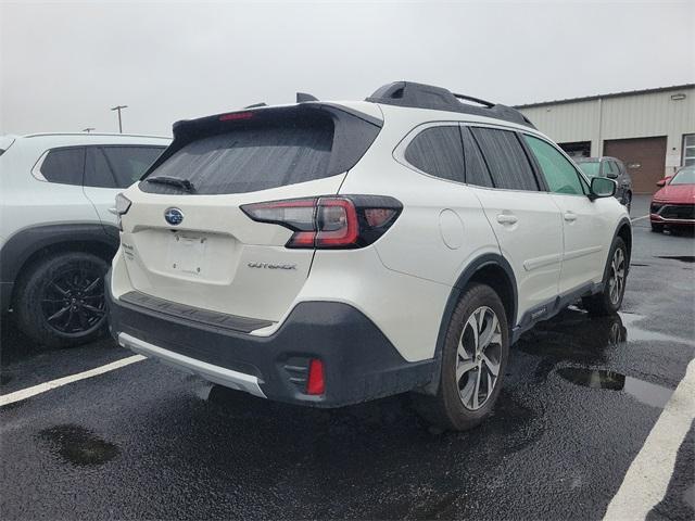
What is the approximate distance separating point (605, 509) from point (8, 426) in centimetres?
313

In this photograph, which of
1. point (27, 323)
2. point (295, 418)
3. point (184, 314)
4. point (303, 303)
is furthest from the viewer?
point (27, 323)

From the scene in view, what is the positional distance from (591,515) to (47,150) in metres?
4.52

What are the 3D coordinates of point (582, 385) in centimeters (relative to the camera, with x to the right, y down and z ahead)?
(157, 84, 358)

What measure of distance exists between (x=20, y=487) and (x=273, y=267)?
5.17 feet

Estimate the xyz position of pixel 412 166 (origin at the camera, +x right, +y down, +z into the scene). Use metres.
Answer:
(0.31, -0.46, 2.59)

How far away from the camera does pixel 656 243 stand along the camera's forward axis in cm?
1077

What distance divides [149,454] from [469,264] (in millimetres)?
1901

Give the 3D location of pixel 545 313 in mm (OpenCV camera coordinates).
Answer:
(1403, 373, 3787)

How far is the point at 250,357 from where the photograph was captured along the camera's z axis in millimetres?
2250

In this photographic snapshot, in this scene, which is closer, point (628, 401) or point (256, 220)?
point (256, 220)

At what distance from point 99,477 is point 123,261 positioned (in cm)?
118

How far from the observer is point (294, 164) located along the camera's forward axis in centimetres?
242

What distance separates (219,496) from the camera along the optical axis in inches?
93.4

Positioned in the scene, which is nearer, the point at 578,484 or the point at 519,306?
the point at 578,484

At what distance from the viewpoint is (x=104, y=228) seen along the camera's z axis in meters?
4.43

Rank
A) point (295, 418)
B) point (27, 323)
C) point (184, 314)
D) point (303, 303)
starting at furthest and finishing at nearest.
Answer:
1. point (27, 323)
2. point (295, 418)
3. point (184, 314)
4. point (303, 303)

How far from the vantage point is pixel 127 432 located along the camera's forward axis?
2979 millimetres

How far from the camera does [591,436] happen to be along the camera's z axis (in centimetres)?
287

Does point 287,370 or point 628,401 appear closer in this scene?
point 287,370

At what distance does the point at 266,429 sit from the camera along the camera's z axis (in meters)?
2.98

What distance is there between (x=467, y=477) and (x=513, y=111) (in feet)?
8.66

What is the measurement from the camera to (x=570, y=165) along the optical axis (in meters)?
4.56
